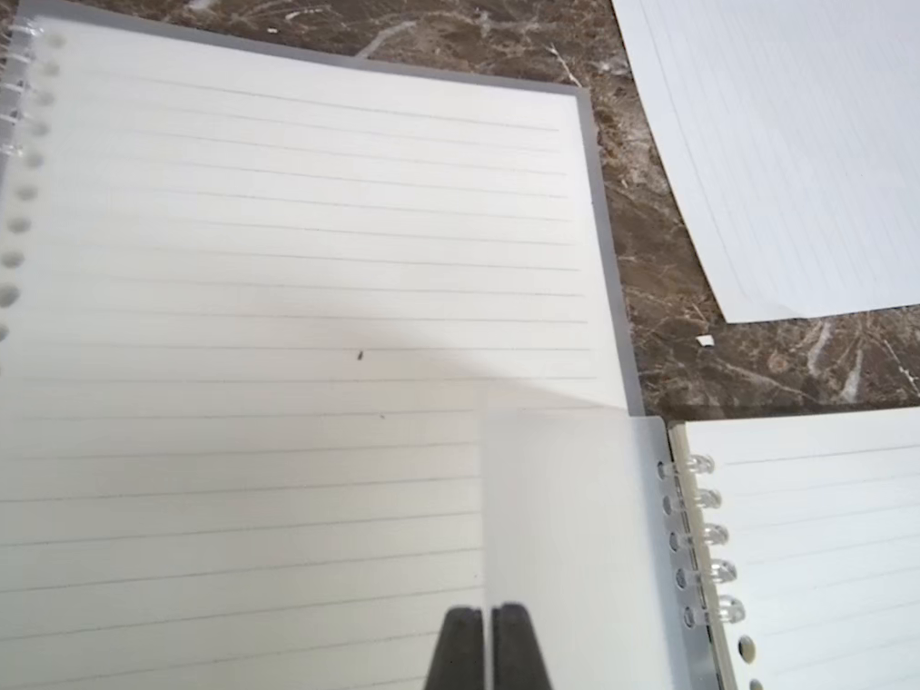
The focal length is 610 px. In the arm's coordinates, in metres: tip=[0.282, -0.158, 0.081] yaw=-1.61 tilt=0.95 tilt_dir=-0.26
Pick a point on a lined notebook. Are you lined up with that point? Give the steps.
Lined notebook: at (291, 248)
Spot straight below the gripper: (403, 625)
Gap right in the picture ≈ -0.040 m
Gap up in the picture ≈ 0.095 m
Picture right, in the arm's axes = (cos(yaw), sin(yaw)) = (cos(-1.61), sin(-1.61)) = (-0.039, -0.999)
Picture up, in the arm's axes = (-sin(yaw), cos(yaw)) = (0.999, -0.039)
Move = gap right × picture right + gap up × picture up = -0.040 × (-0.039, -0.999) + 0.095 × (0.999, -0.039) = (0.096, 0.036) m
New position = tip + move = (0.282, -0.158) + (0.096, 0.036) = (0.378, -0.122) m
Length of the move = √(0.096² + 0.036²) = 0.103 m
Lined up (within 0.02 m)? 0.103 ≥ 0.02, so no
